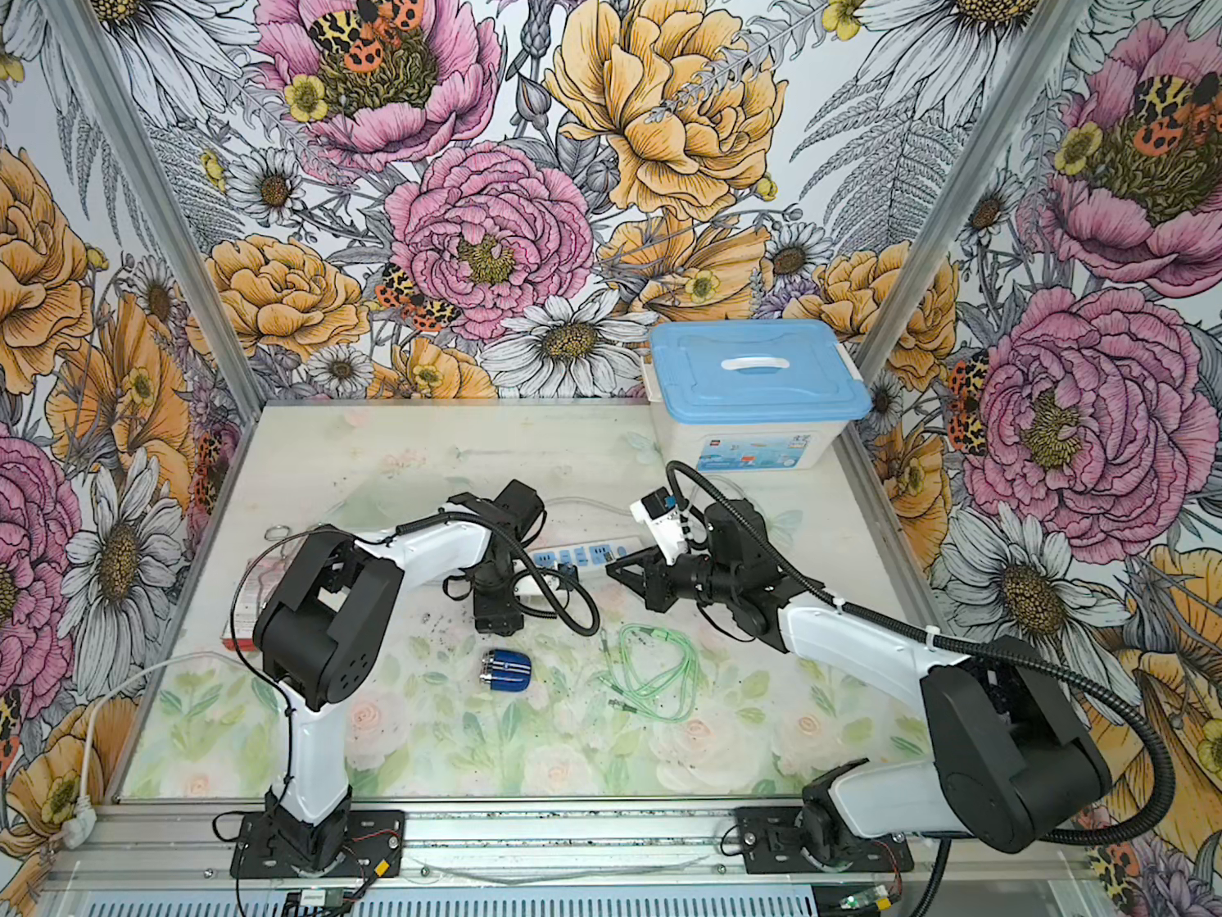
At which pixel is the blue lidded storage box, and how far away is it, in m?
(724, 395), 1.016 m
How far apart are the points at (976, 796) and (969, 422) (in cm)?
67.4
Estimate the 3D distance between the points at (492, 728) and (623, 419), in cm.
63.5
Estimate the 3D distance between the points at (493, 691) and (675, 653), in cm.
27.3
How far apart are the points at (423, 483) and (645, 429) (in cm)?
43.4
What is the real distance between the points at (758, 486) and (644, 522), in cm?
40.6
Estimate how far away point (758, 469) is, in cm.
111.3
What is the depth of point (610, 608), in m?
0.96
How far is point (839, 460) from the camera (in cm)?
115.5
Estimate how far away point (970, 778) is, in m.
0.45
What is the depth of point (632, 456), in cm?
116.4
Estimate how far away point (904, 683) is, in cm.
50.7
